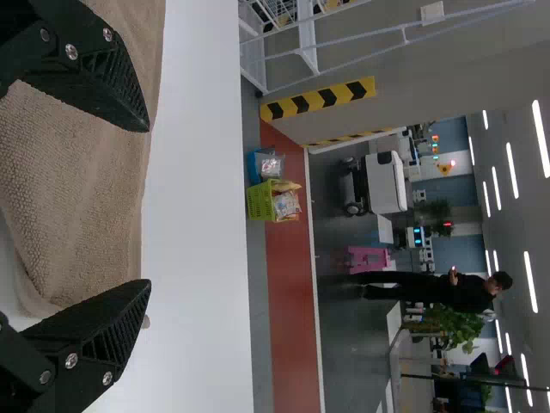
Query: is the camera less than 6m away from the spot at (438, 296)
Result: yep
Query: Any idea how far the spot at (411, 111) is from the spot at (438, 296)? Tell me briefly.
Result: About 2.6m.
Query: What is the depth value of the spot at (30, 262)? Tell me briefly.
Result: 0.2m from the camera.
Query: The spot at (388, 52) and the spot at (535, 132): which of them is farther from the lens? Tell me briefly.
Result: The more distant is the spot at (535, 132).
Query: I'm wondering how far the spot at (311, 335) is from the spot at (535, 132). Tell me briefly.
Result: Looks like 5.4m.
Query: Pick the nearer of the spot at (444, 341) and the spot at (311, 335). Tell me briefly.
Result: the spot at (311, 335)
Query: Length of the straight line joining the spot at (388, 52) and the spot at (30, 262)? Tell me briefly.
Result: Roughly 2.2m in a straight line.
Query: Give me the depth of the spot at (411, 111). Tell me briefly.
Result: About 2.4m.
